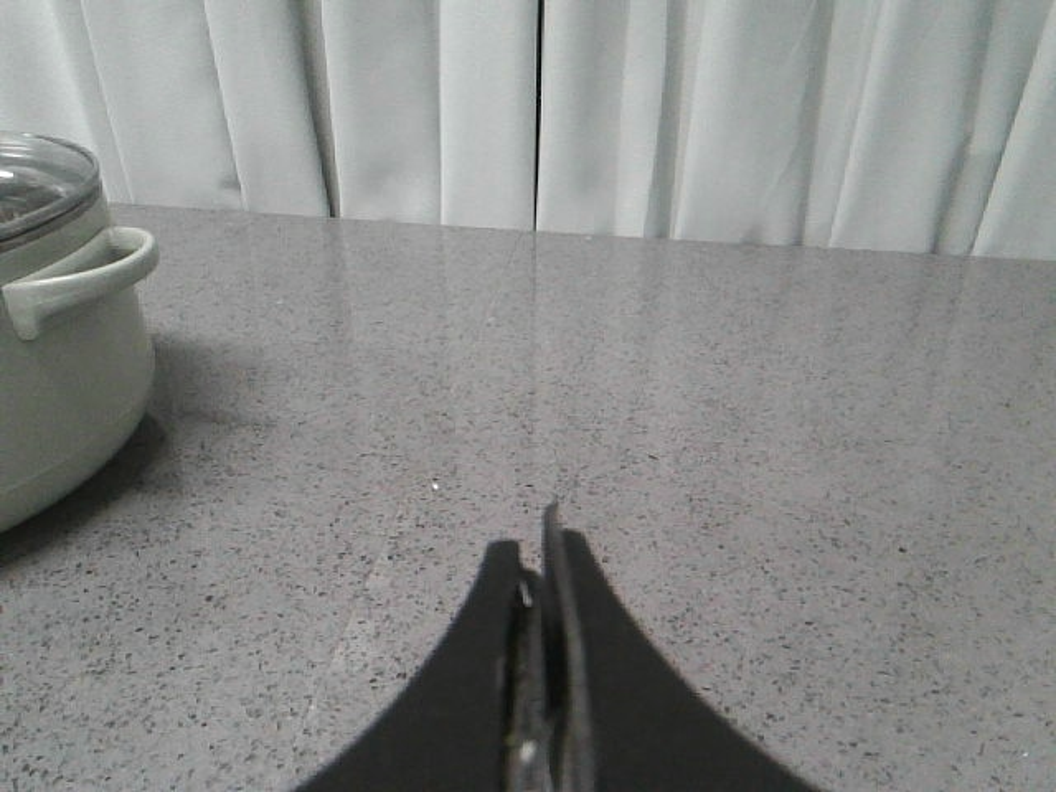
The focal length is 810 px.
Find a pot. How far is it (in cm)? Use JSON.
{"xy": [51, 396], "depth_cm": 35.5}
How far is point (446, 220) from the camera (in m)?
0.777
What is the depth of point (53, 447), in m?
0.362
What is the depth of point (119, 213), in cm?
78.2
